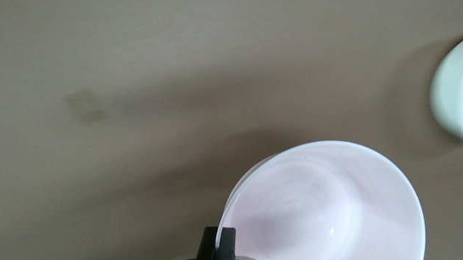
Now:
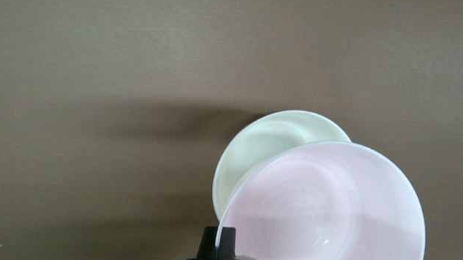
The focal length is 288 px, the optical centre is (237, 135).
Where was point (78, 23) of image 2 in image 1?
[306, 6]
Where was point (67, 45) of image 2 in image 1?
[302, 29]
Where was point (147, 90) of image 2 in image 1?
[369, 43]
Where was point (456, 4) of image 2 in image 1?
out of view
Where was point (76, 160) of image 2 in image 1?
[327, 122]
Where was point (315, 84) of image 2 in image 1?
out of view
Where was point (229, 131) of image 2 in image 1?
[438, 54]
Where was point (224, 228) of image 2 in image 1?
on the gripper
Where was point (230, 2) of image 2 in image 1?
out of view
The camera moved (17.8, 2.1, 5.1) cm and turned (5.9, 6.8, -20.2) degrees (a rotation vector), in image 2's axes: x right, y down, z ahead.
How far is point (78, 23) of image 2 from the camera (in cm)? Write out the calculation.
In image 1: (306, 6)
Lens distortion: small
Corrected for the turn = (306, 6) rotated by (-5.9, -6.8, 20.2) degrees = (302, 66)
Parallax in x = 302 - 78 = 224 px
Pixels from centre = 302 - 237 = 65 px
Depth = (focal length * move right - pixels from centre * move ahead) / parallax = (288 * 17.8 - 65 * 5.1) / 224 = (5126.4 - 331.5) / 224 = 4794.9 / 224 = 21.4 cm
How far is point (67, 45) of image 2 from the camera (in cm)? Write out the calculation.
In image 1: (302, 29)
Lens distortion: small
Corrected for the turn = (302, 29) rotated by (-5.9, -6.8, 20.2) degrees = (292, 85)
Parallax in x = 292 - 67 = 225 px
Pixels from centre = 292 - 237 = 55 px
Depth = (focal length * move right - pixels from centre * move ahead) / parallax = (288 * 17.8 - 55 * 5.1) / 225 = (5126.4 - 280.5) / 225 = 4845.9 / 225 = 21.5 cm
